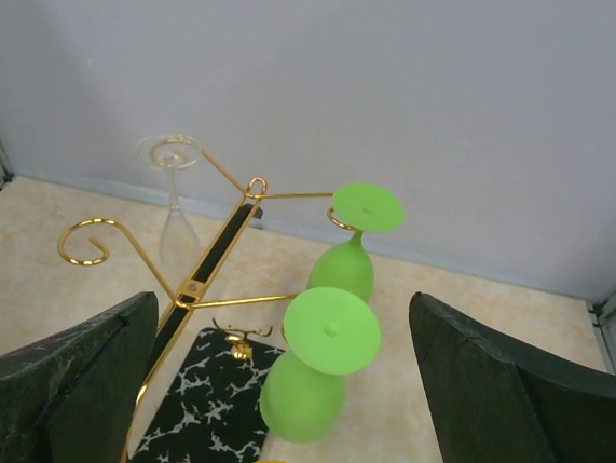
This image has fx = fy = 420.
What depth would a depth sensor at the camera report for point (33, 93)? Round it.
Answer:
73 centimetres.
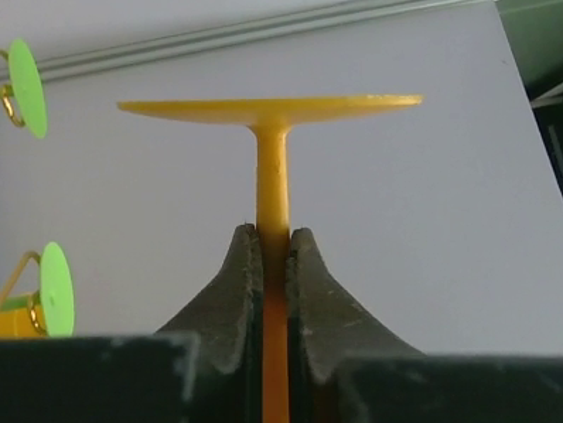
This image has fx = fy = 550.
What depth would a depth sensor at the camera report for point (24, 0)? Round it.
Answer:
70 centimetres.
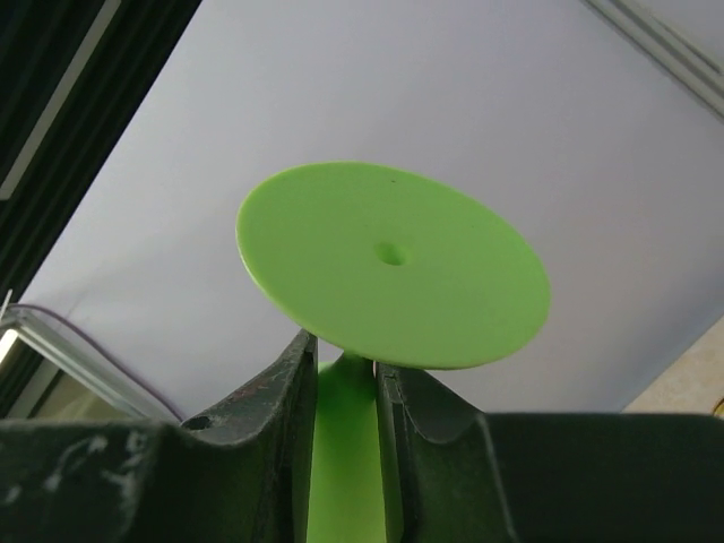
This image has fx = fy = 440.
What depth would a depth sensor at the camera report for point (57, 396)? Round it.
Answer:
282 centimetres.
